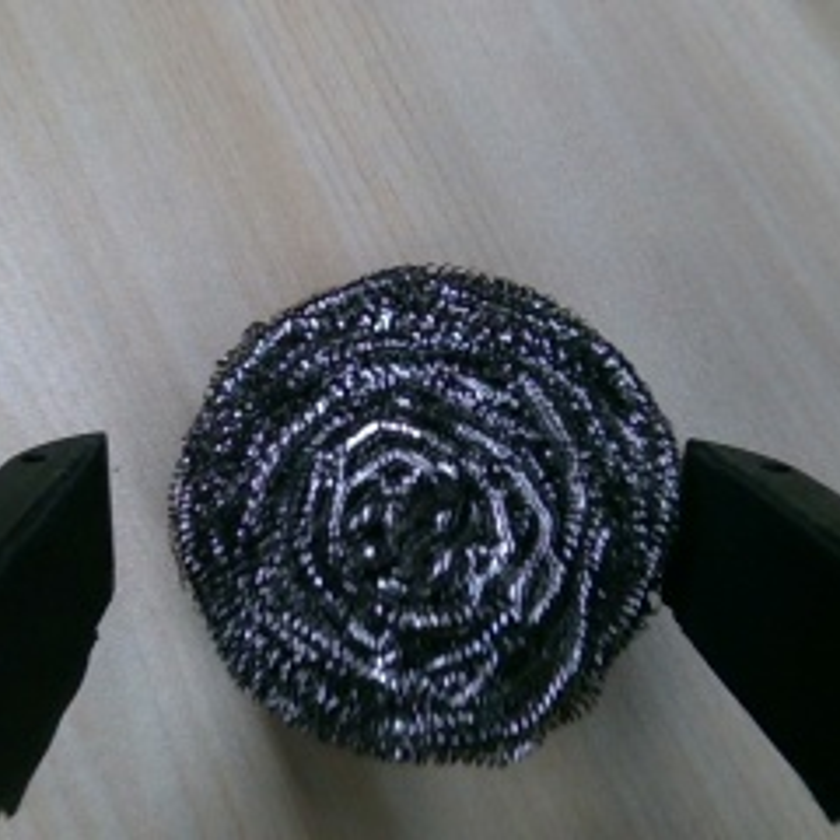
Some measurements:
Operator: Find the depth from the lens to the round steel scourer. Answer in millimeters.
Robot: approx. 85 mm
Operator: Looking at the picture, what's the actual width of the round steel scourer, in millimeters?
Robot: approx. 58 mm
